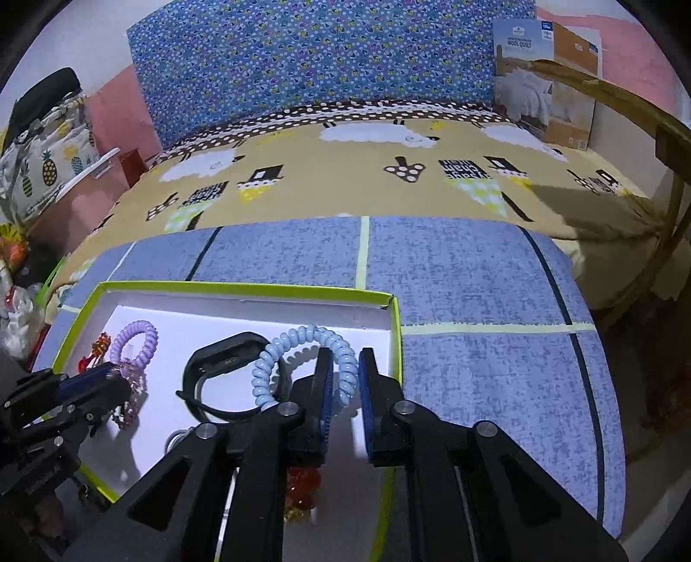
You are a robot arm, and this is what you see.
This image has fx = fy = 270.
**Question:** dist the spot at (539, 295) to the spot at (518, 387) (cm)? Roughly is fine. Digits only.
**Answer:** 8

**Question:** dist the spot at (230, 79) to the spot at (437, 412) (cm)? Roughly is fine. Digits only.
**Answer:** 132

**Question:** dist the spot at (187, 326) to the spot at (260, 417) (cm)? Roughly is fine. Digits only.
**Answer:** 14

